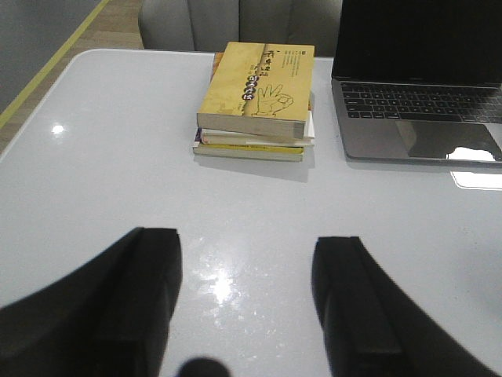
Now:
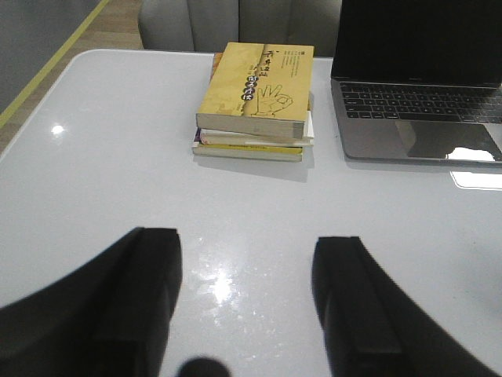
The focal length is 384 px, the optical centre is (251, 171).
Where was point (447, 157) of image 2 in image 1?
[448, 157]
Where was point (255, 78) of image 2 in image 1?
[255, 77]
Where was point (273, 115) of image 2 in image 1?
[273, 114]
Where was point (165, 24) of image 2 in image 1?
[166, 24]
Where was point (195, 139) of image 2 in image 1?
[196, 139]
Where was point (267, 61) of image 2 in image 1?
[268, 61]
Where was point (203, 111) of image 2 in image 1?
[204, 110]
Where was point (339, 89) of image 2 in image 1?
[339, 89]
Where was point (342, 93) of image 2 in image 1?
[343, 93]
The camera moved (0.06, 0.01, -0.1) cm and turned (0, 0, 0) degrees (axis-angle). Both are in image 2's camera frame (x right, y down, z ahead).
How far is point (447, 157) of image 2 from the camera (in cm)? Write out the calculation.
Match in image 1: (448, 157)
Lens distortion: small
Without the rotation = (448, 157) rotated by (0, 0, 0) degrees = (448, 157)
Disparity in x = 448 - 447 = 1 px, too small to triangulate
Depth: about 53.8 cm
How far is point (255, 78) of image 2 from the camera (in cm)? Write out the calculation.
Match in image 1: (255, 77)
Lens distortion: small
Without the rotation = (255, 77) rotated by (0, 0, 0) degrees = (255, 77)
Disparity in y = 77 - 78 = -1 px, too small to triangulate
Depth: about 57.2 cm
